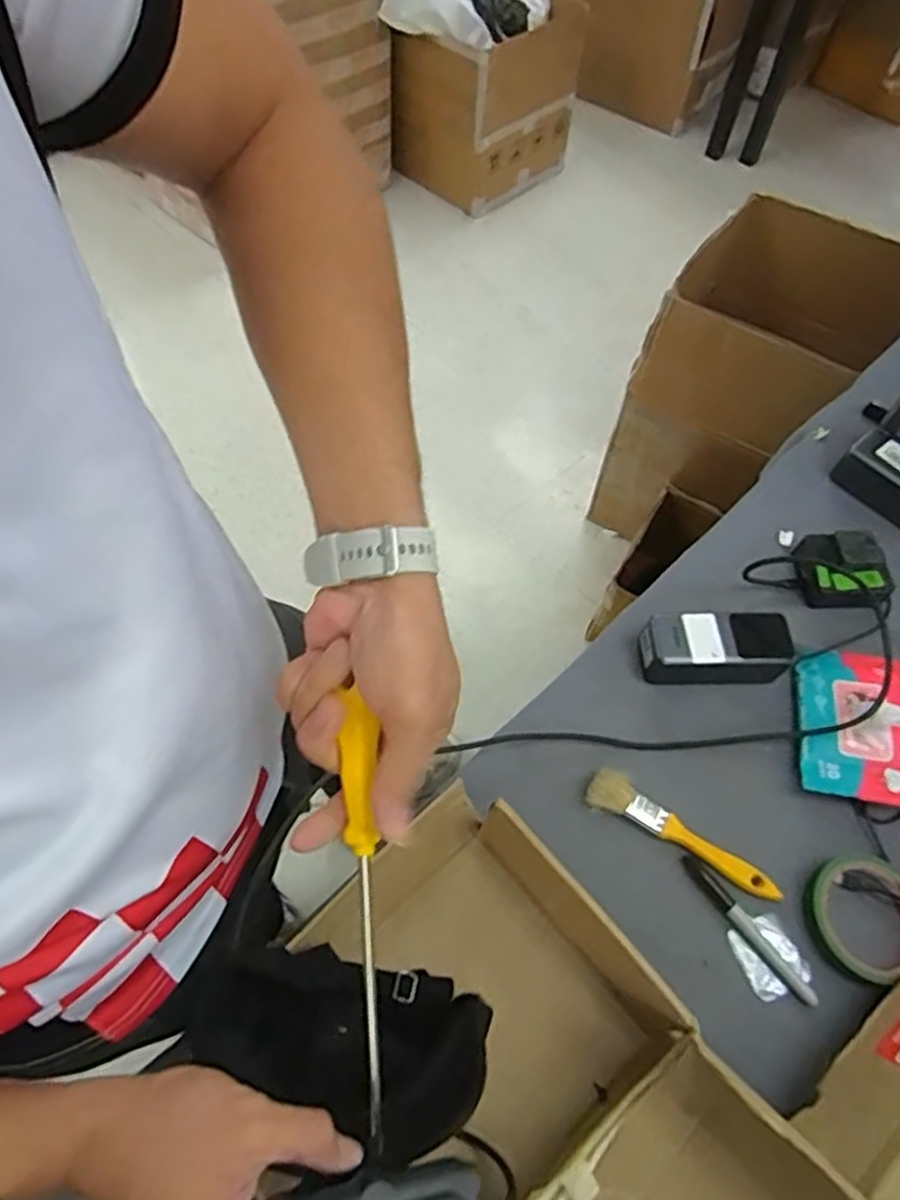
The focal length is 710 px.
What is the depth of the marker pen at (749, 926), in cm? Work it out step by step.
Opposite edges: (683, 855), (814, 1007)
Physical size across the view ~ 16.0 cm
Apparent size = sqrt((814 - 683)**2 + (1007 - 855)**2) = 201 px
Depth = focal length * physical size / apparent size = 710 * 16.0 / 201 = 56.5 cm
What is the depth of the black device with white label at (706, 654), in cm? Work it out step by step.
Opposite edges: (636, 649), (794, 647)
Physical size across the view ~ 14.7 cm
Apparent size = sqrt((794 - 636)**2 + (649 - 647)**2) = 158 px
Depth = focal length * physical size / apparent size = 710 * 14.7 / 158 = 66.1 cm
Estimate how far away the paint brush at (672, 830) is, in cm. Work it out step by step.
Opposite edges: (586, 787), (783, 896)
Physical size across the view ~ 19.0 cm
Apparent size = sqrt((783 - 586)**2 + (896 - 787)**2) = 225 px
Depth = focal length * physical size / apparent size = 710 * 19.0 / 225 = 60.0 cm
